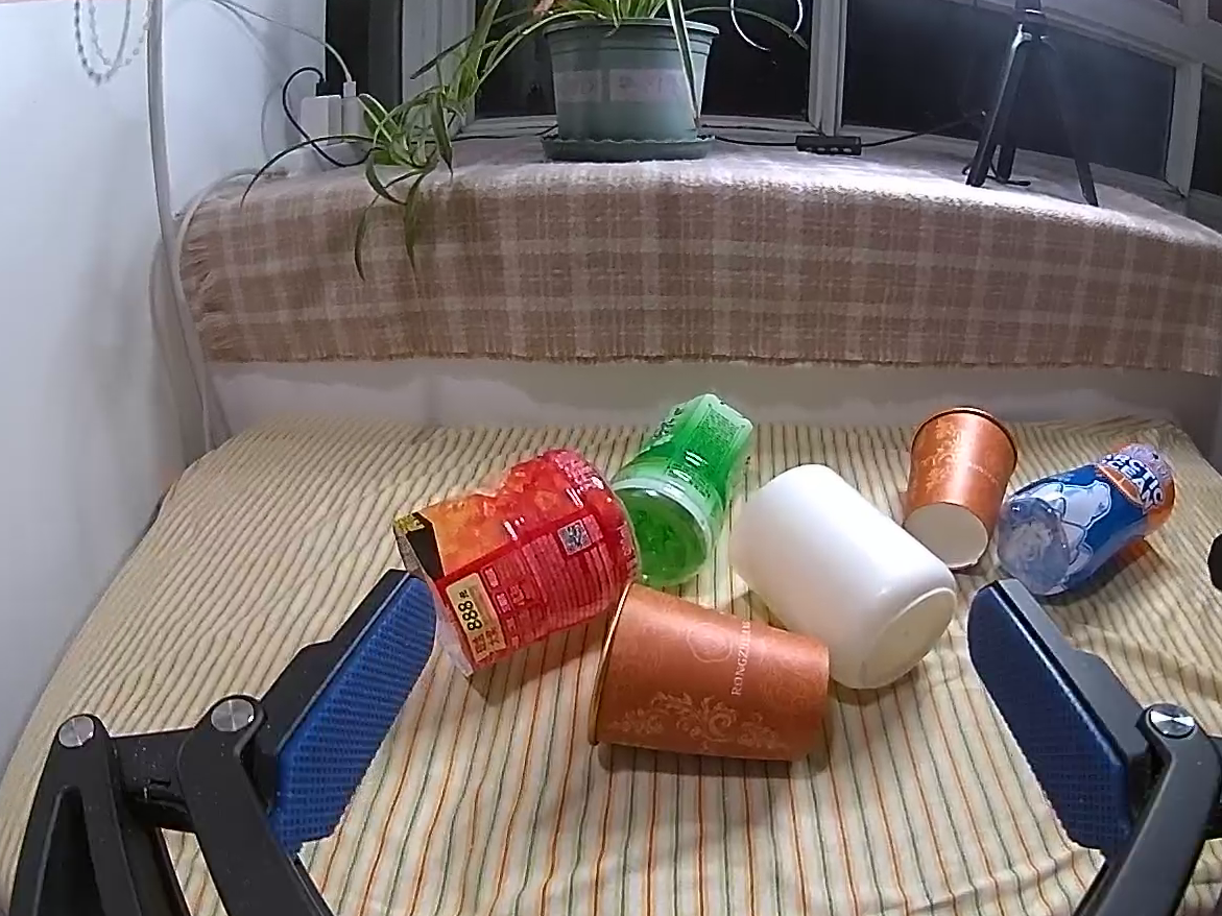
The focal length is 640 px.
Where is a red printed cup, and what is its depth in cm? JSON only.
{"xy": [523, 558], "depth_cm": 26.0}
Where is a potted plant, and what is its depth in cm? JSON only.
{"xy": [627, 73], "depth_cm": 46.4}
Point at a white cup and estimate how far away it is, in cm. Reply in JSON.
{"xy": [841, 574], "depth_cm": 26.3}
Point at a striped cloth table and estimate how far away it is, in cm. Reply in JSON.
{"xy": [653, 887], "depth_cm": 18.6}
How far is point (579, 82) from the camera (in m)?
0.476
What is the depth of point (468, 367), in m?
0.470
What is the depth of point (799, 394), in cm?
49.0
